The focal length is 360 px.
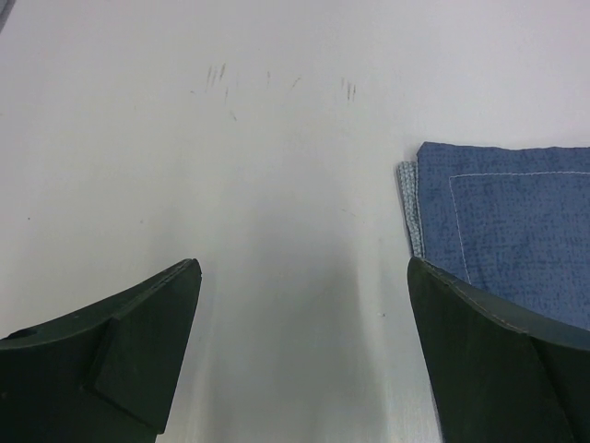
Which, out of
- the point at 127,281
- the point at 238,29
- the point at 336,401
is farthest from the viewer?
the point at 238,29

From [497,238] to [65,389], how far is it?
0.20m

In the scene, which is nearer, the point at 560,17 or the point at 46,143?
the point at 46,143

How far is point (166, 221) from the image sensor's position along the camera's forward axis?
0.20 m

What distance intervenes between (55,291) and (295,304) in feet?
0.42

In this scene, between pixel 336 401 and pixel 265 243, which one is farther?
pixel 265 243

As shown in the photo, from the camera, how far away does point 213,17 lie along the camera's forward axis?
0.27m

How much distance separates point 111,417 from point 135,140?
0.18 metres

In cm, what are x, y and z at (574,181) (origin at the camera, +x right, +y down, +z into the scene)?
(16.1, -2.4, 20.8)

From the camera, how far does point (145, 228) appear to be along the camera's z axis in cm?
20.3

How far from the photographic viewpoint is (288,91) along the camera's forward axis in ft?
0.79

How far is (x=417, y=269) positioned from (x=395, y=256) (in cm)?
5.8

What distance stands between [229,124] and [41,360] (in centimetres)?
19.1

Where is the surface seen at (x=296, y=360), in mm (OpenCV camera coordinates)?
(-2, 67, 175)

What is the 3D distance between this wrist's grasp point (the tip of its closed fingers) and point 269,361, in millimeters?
57

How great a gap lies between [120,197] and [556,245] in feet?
0.81

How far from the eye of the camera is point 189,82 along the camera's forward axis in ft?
0.81

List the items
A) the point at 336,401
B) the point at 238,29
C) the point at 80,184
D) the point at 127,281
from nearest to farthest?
the point at 336,401 → the point at 127,281 → the point at 80,184 → the point at 238,29

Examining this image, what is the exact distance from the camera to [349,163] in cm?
21.8

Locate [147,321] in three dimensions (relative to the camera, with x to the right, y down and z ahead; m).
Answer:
(-0.043, 0.028, 0.101)

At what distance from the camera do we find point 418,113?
9.16 inches

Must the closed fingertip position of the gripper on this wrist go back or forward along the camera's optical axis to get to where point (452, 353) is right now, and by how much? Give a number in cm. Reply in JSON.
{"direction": "back", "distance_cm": 4.5}

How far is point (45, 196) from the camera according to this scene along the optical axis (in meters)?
0.21

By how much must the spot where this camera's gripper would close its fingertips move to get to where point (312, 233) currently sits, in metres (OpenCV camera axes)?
(0.006, -0.013, 0.052)

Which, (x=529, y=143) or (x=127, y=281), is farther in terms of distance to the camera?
(x=529, y=143)

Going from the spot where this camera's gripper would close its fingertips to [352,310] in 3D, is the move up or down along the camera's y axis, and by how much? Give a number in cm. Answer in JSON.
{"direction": "down", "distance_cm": 2.6}

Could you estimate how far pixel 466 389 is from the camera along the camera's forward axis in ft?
0.31
